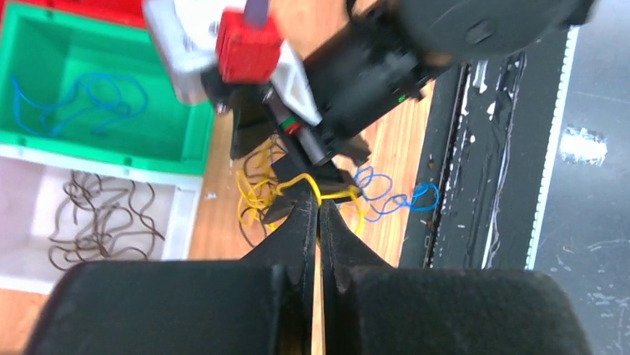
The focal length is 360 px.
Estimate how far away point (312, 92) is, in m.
0.20
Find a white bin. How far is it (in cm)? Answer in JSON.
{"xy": [15, 195], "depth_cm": 34.2}
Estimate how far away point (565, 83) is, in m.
0.44
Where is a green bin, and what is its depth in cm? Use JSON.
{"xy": [81, 102], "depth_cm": 38.1}
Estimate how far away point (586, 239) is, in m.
0.44
